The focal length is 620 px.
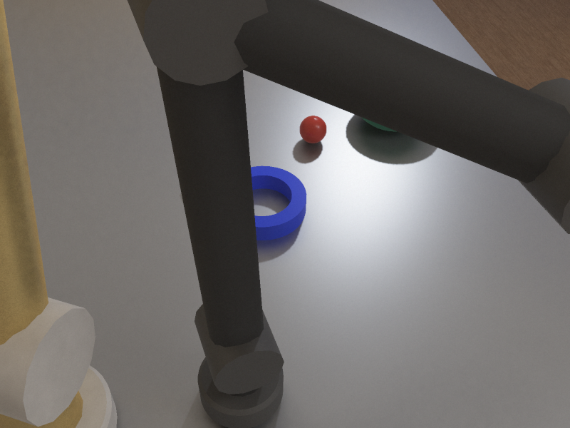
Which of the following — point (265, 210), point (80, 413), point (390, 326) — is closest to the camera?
point (80, 413)

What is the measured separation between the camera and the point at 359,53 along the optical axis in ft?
1.04

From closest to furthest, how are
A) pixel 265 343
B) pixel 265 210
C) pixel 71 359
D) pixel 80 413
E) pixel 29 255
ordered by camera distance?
pixel 29 255 < pixel 71 359 < pixel 265 343 < pixel 80 413 < pixel 265 210

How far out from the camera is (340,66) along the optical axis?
1.046ft

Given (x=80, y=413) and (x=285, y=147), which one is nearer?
(x=80, y=413)

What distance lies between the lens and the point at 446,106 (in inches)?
12.91

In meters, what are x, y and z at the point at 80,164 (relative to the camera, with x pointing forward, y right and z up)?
(0.872, -0.286, 0.069)

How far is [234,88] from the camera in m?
0.35

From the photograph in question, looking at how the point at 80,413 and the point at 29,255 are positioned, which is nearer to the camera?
the point at 29,255

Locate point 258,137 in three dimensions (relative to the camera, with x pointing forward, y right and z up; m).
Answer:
(0.919, -0.040, 0.113)

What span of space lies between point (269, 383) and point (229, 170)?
11.21 inches

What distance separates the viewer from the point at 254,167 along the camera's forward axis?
83.4 centimetres

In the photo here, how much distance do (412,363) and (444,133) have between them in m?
0.38

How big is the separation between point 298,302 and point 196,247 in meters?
0.28

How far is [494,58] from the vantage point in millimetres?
2758

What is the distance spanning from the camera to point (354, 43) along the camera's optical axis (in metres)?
0.32

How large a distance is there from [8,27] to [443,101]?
1040 millimetres

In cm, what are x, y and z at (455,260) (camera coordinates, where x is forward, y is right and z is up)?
(75.6, 20.8, -5.6)

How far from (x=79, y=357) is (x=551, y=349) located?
1.585ft

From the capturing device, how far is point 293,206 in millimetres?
783

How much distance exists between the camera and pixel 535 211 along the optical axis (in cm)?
81.6

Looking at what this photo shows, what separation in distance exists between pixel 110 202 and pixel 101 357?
0.773 ft
